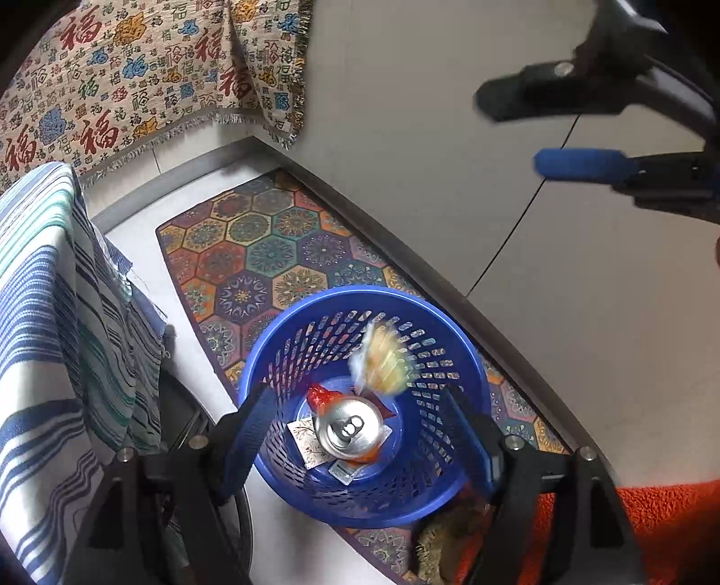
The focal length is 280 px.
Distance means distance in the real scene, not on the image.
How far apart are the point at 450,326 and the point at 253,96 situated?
76.9 cm

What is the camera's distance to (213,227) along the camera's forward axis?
675 millimetres

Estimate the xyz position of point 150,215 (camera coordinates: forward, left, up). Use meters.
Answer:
(0.683, 0.670, 0.310)

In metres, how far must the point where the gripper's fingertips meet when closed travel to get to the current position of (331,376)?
0.355

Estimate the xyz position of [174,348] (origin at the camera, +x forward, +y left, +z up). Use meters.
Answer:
(0.489, 0.380, -0.079)

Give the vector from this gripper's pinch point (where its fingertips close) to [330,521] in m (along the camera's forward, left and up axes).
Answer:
(0.051, 0.020, -0.142)

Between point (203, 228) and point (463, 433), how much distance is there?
795 millimetres

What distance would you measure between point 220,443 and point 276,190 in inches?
33.44

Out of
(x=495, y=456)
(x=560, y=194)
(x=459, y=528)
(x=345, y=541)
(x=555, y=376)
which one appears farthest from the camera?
(x=555, y=376)

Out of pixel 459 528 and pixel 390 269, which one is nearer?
pixel 459 528

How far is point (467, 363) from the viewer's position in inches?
11.38

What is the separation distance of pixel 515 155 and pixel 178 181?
970 mm

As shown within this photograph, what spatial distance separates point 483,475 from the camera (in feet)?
0.216

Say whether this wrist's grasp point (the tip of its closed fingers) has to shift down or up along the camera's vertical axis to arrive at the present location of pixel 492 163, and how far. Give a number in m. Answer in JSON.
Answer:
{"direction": "up", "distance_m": 0.244}

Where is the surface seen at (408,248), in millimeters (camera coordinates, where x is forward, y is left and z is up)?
(585, -116, 136)

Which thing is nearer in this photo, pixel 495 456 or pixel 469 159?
pixel 495 456

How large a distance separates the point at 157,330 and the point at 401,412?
46.2 cm

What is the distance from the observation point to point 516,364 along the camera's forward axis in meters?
0.503

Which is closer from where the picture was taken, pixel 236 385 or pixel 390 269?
pixel 236 385

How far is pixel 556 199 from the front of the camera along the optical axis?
0.270m

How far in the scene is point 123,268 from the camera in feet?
1.063

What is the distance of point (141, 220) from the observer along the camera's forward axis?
66.9 centimetres

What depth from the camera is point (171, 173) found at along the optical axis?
2.249 ft

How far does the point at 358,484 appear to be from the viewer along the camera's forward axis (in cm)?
37.1

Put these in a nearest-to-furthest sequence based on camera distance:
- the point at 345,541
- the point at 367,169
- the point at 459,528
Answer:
1. the point at 459,528
2. the point at 345,541
3. the point at 367,169

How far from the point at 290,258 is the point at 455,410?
0.605 metres

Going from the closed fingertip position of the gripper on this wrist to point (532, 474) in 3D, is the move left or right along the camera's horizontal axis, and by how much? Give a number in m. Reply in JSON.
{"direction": "right", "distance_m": 0.050}
